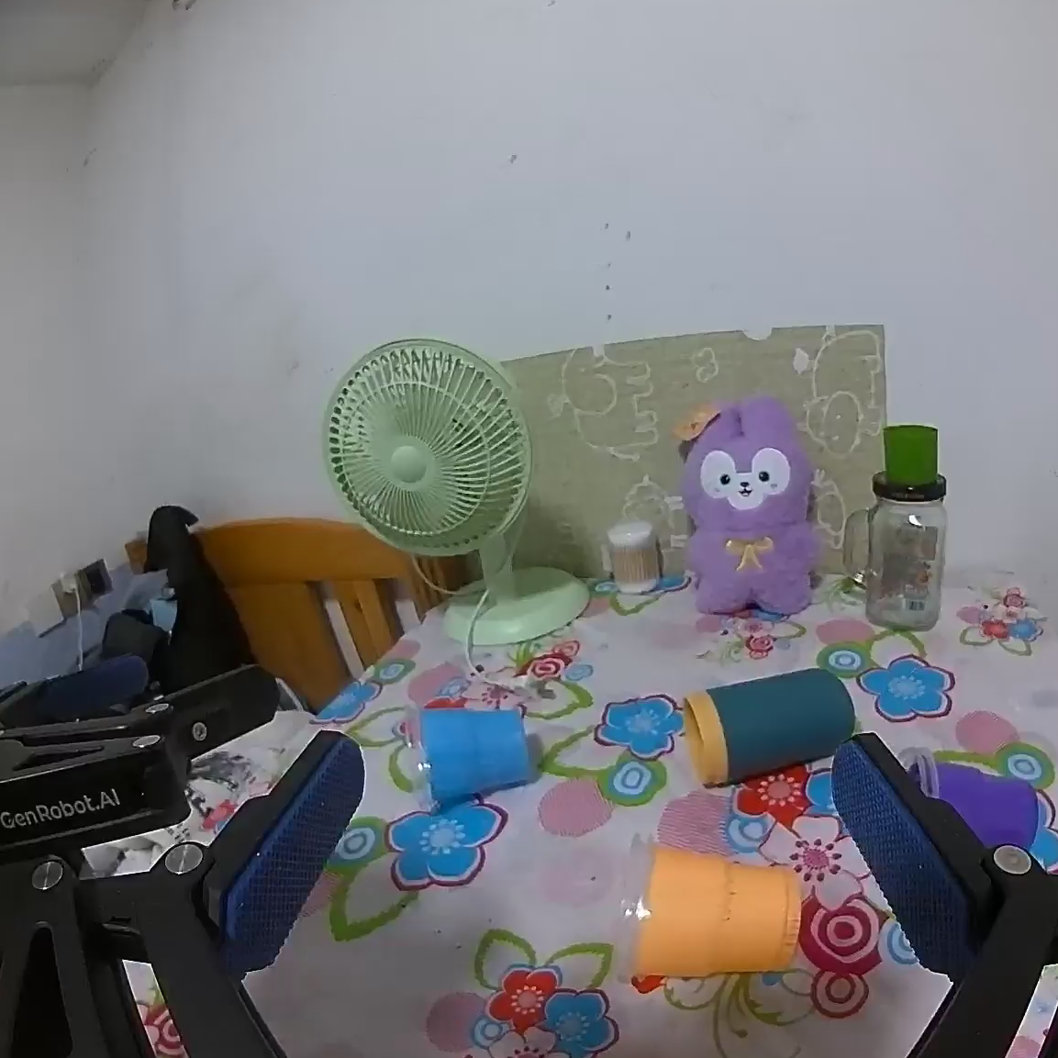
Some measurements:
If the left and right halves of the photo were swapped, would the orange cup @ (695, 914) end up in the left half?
Yes.
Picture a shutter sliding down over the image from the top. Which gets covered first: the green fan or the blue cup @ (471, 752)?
The green fan.
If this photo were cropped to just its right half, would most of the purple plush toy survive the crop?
Yes.
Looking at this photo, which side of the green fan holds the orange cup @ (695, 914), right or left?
Right.
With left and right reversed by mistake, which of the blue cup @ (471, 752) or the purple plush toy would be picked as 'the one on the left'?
The purple plush toy.
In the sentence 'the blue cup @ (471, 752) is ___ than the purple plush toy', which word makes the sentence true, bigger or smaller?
Smaller.
